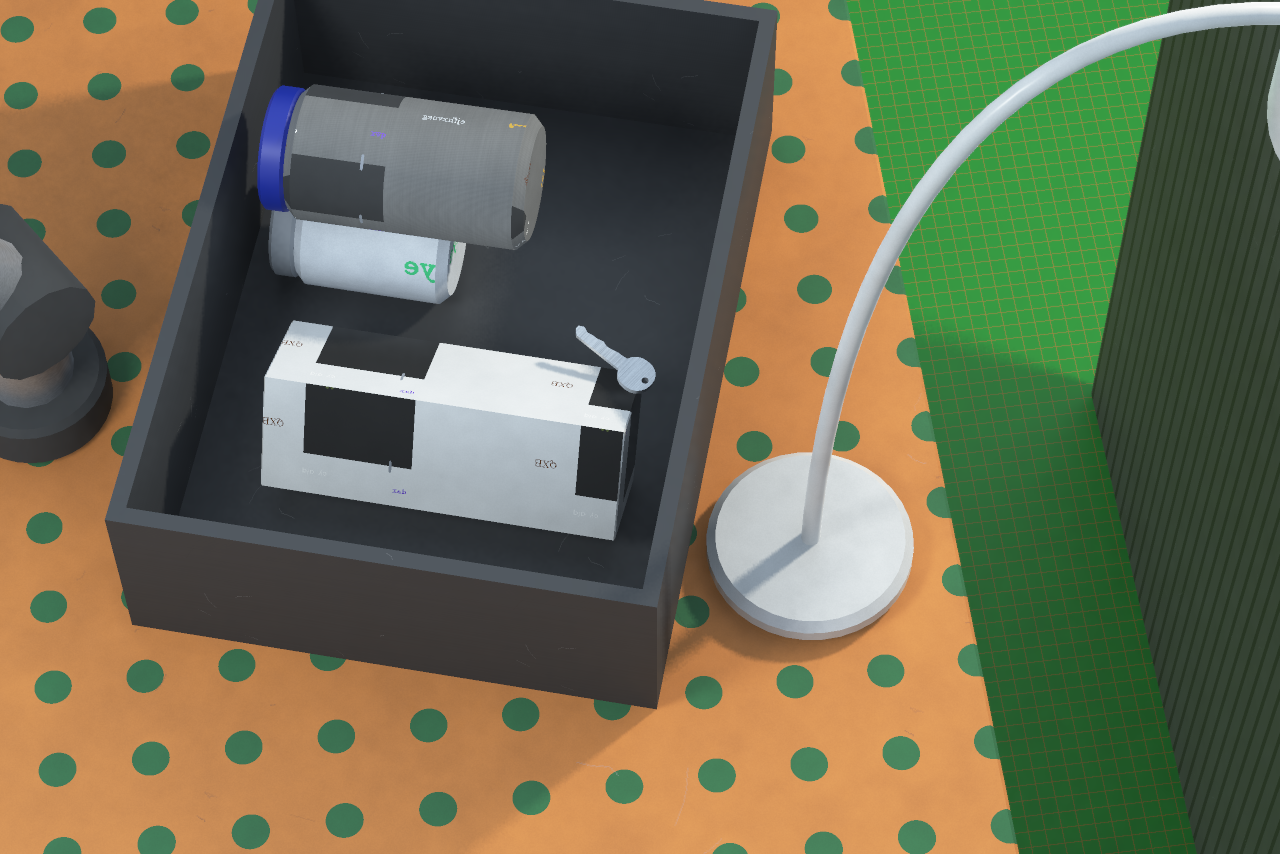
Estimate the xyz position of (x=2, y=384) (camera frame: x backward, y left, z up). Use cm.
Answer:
(-205.8, 36.1, 2.4)

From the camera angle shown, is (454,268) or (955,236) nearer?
(454,268)

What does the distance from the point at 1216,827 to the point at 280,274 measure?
3.597 ft

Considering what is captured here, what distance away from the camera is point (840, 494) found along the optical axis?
2065 mm

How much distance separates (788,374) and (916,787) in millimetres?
274

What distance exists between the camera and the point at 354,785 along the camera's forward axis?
1992mm

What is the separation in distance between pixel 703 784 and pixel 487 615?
0.15 metres

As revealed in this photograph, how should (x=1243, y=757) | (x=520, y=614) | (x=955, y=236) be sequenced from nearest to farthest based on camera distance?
(x=520, y=614), (x=1243, y=757), (x=955, y=236)

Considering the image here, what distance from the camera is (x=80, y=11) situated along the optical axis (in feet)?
7.44

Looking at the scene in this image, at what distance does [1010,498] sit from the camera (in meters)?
3.16

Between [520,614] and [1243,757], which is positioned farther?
[1243,757]

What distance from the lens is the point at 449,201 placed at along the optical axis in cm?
202.6

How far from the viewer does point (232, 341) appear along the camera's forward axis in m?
2.14

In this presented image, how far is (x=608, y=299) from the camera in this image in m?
2.15

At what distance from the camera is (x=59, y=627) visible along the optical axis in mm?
2043

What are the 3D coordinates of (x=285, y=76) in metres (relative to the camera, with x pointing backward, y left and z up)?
(-2.185, 0.213, 0.211)

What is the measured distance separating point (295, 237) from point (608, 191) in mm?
203
